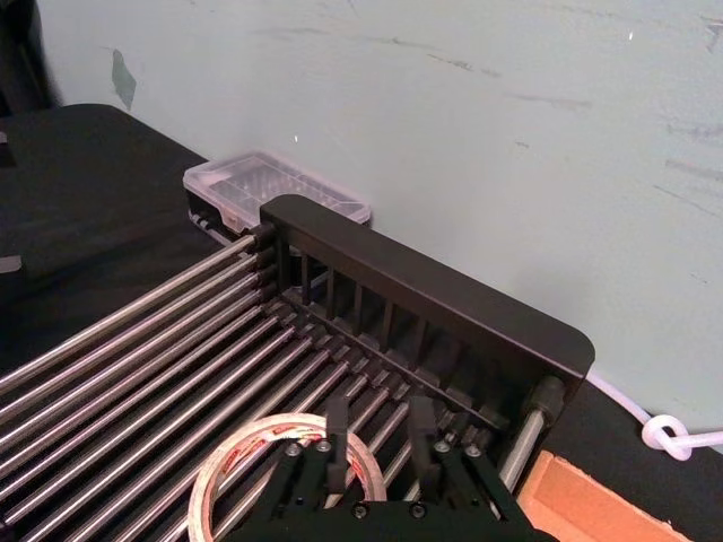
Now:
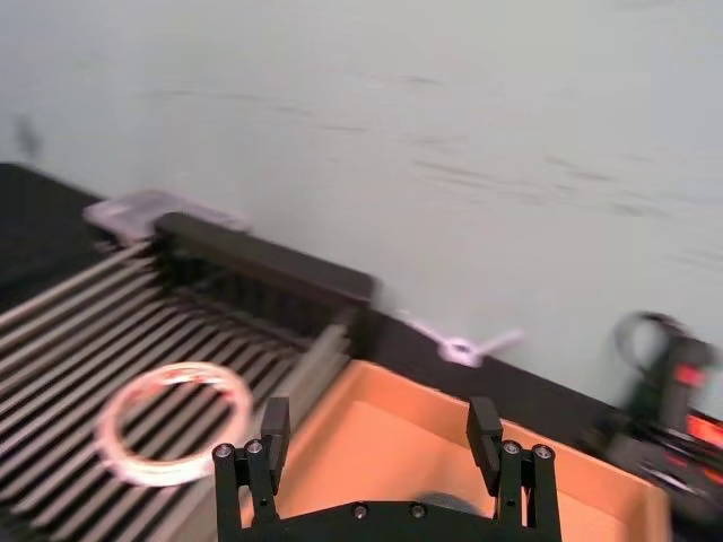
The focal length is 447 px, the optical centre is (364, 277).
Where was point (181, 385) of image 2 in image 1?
[288, 441]
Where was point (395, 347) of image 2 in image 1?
[566, 410]
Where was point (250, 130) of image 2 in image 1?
[396, 89]
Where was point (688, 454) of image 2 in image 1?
out of view
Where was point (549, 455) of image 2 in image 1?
out of view
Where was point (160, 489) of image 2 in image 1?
out of view
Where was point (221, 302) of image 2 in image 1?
[339, 318]
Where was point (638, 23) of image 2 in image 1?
out of view
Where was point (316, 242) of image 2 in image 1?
[464, 247]
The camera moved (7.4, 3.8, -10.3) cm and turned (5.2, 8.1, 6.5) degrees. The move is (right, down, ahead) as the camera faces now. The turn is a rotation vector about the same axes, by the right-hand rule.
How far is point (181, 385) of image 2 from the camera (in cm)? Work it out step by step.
Match in image 1: (288, 441)
Lens distortion: small
Without the rotation = (288, 441) rotated by (-5.2, -8.1, -6.5) degrees = (240, 507)
Shift in y = 507 - 385 = 122 px
Pixels from centre = 507 - 277 = 230 px
Depth = (focal length × move down - pixels from centre × move ahead) / shift = (447 × 3.8 - 230 × (-10.3)) / 122 = (1698.6 - (-2369)) / 122 = 4067.6 / 122 = 33.3 cm
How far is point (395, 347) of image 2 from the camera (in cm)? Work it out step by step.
Match in image 1: (566, 410)
Lens distortion: small
Without the rotation = (566, 410) rotated by (-5.2, -8.1, -6.5) degrees = (514, 427)
Shift in x = 514 - 395 = 119 px
Pixels from centre = 514 - 364 = 150 px
Depth = (focal length × move right - pixels from centre × move ahead) / shift = (447 × 7.4 - 150 × (-10.3)) / 119 = (3307.8 - (-1545)) / 119 = 4852.8 / 119 = 40.8 cm
